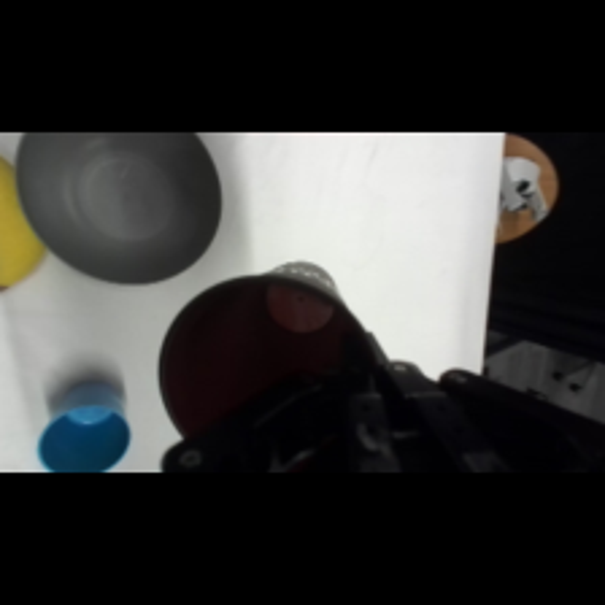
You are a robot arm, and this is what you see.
Q: please estimate depth for the grey bowl at x=120, y=203
A: 35.0 cm
Q: Which of these two is further from the camera: the point at x=76, y=320, the point at x=355, y=222?
A: The point at x=355, y=222
Q: Assess if the point at x=295, y=185 is at a larger distance from the camera than the point at x=398, y=284. (yes/no)
A: No
